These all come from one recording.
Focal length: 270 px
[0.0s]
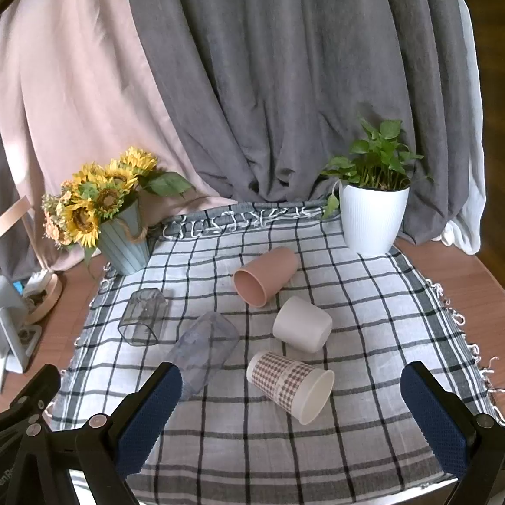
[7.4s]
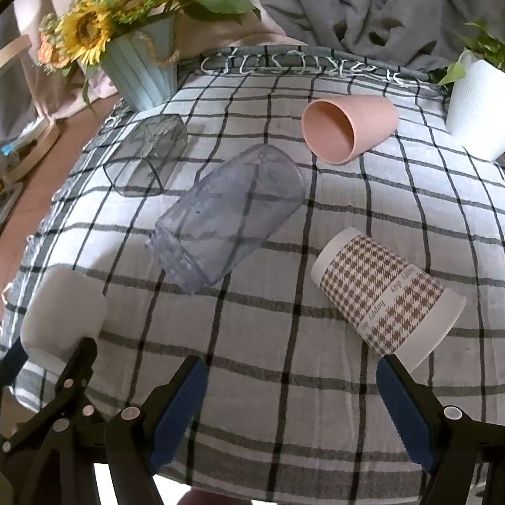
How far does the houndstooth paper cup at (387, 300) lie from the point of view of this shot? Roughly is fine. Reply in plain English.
0.15 m or so.
